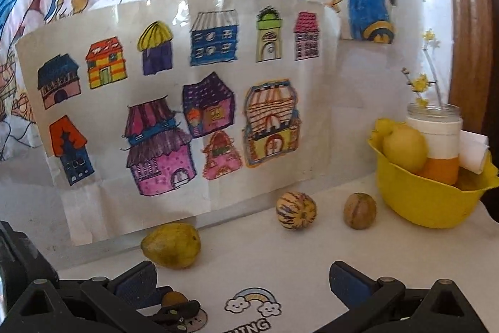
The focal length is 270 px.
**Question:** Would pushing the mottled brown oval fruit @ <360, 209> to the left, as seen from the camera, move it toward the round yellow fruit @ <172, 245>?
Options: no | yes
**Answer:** yes

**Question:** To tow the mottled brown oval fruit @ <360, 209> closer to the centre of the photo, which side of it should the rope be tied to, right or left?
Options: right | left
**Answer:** left

